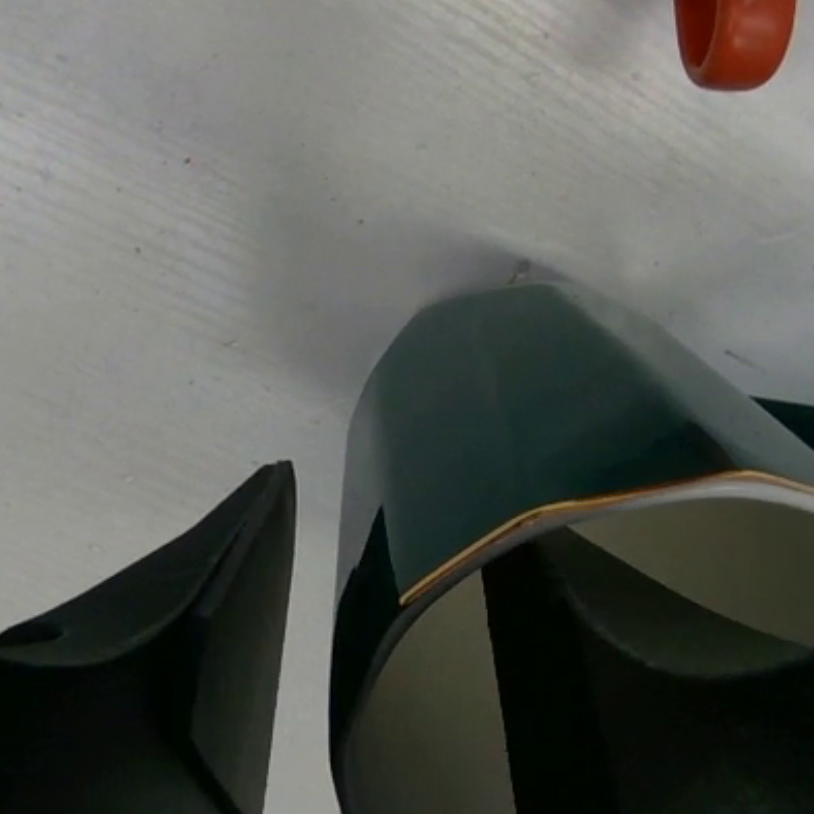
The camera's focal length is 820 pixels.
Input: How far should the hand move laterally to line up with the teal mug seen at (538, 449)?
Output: right: 2.1cm
